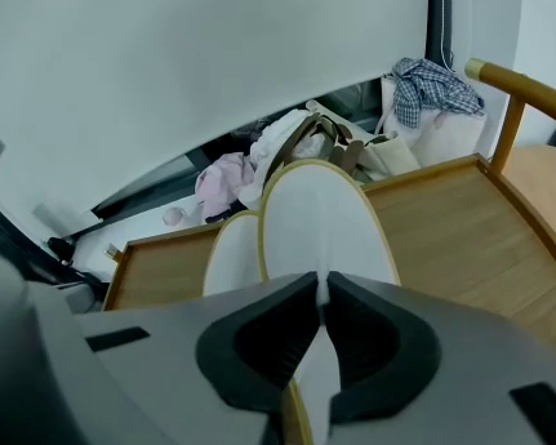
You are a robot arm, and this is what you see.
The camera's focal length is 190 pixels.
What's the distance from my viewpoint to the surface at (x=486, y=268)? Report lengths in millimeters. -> Around 123 millimeters.
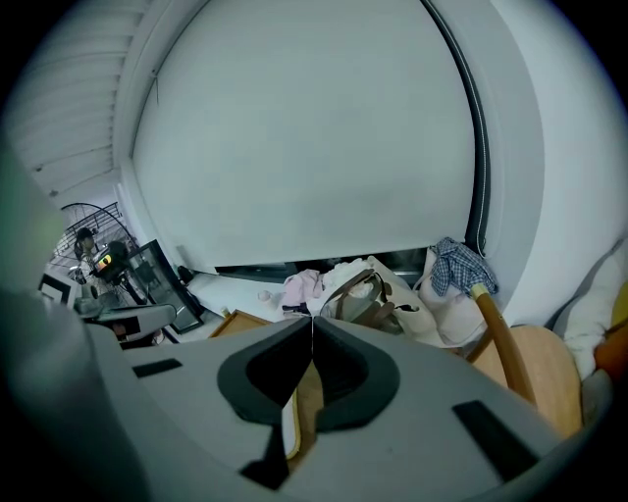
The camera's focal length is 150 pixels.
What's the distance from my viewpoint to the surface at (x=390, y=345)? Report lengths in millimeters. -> Around 64 millimeters.
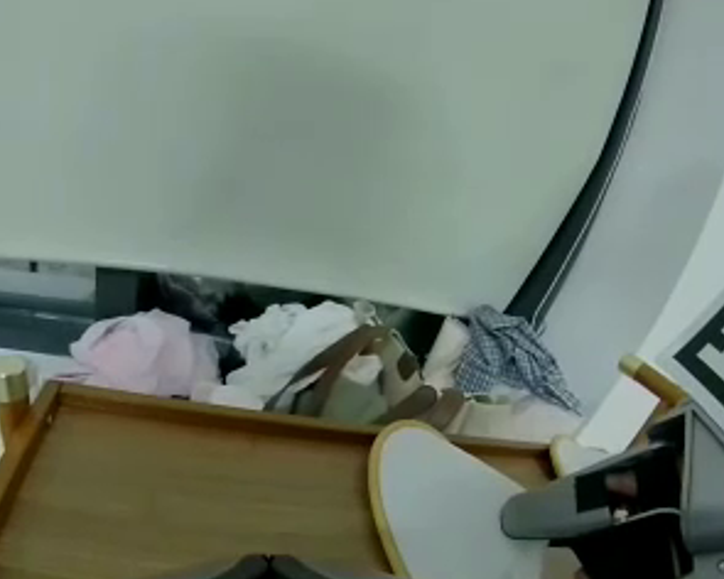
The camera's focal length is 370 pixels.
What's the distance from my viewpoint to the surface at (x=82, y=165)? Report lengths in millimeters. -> Around 442 millimeters.
